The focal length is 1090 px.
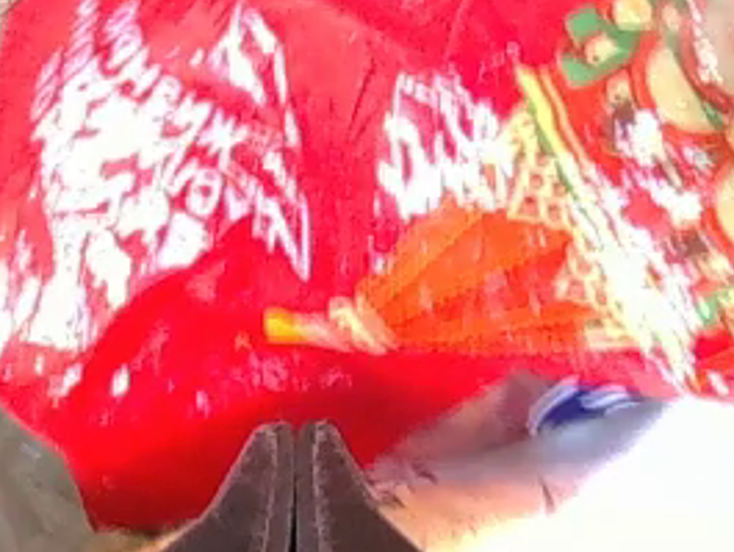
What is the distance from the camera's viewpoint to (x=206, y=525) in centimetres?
10.3

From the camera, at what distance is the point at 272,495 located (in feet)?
0.371

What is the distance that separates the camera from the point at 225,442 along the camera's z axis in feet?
0.612

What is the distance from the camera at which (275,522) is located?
105 mm

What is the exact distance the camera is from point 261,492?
0.370 feet

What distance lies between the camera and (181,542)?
99 mm
